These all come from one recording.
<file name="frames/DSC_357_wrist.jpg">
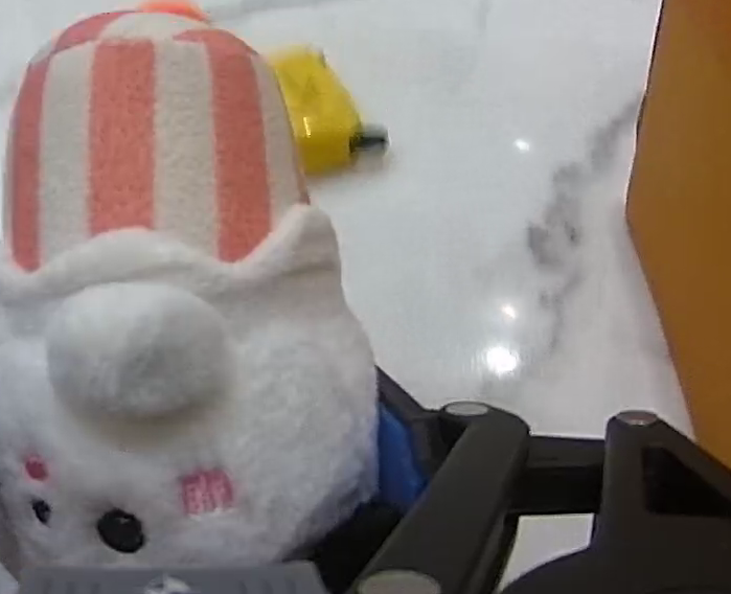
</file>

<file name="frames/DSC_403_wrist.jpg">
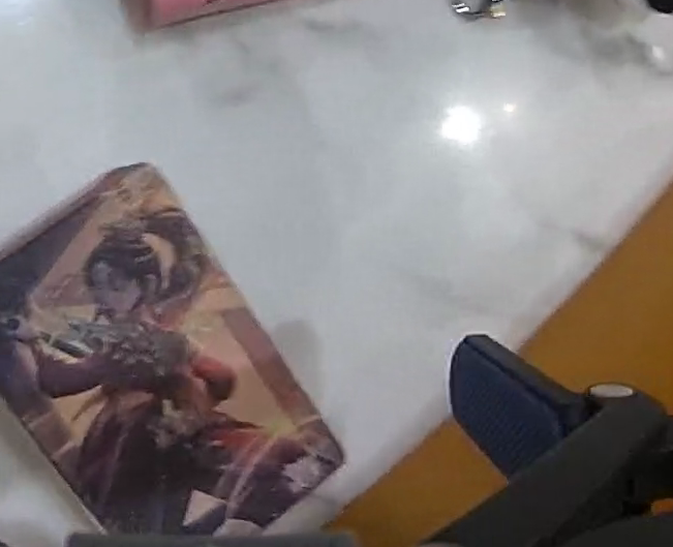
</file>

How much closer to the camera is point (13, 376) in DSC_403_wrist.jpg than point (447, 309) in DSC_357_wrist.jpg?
7.6cm
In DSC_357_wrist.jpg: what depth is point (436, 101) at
29.3cm
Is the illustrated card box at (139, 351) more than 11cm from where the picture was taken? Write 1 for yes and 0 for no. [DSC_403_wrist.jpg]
1
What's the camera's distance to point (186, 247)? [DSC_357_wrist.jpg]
10.4cm
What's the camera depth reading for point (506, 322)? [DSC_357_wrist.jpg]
22.2cm
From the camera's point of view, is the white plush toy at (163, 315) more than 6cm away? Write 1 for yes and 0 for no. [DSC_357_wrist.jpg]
1
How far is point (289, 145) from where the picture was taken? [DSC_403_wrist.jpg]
20.5cm
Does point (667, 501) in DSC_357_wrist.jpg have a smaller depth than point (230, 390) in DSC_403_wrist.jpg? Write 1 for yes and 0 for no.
1
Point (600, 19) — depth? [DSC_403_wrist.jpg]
26.3cm
